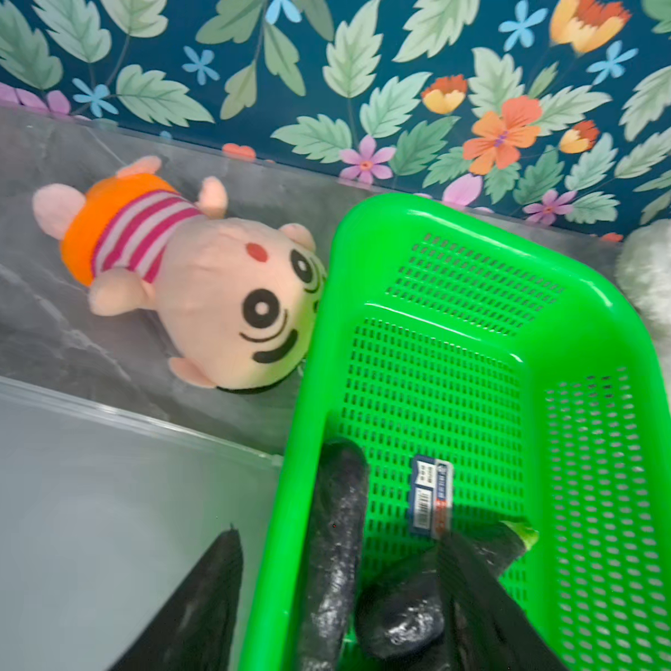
How much more forward travel do the fingers need to be level with the translucent sheet @ <2, 492>? [centimetres]
=> 9.4 cm
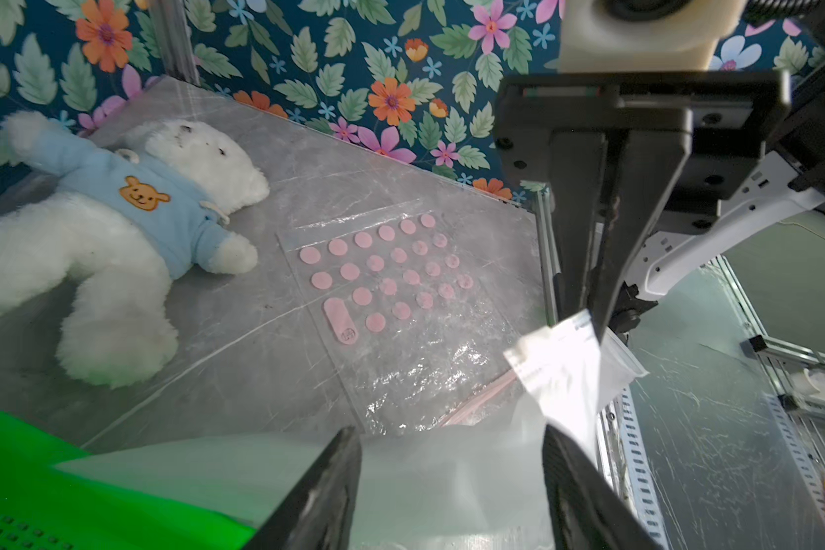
How much more forward travel do the fingers need to be level with the blue shirt @ <173, 216>? [centimetres]
=> 26.6 cm
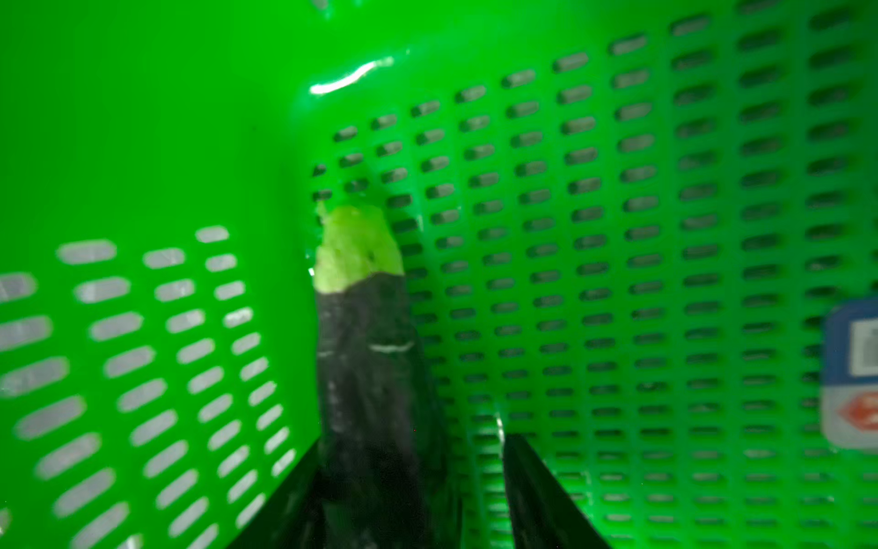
How much more forward travel do the fingers need to be level with the green basket @ <618, 238>? [centimetres]
=> 1.3 cm
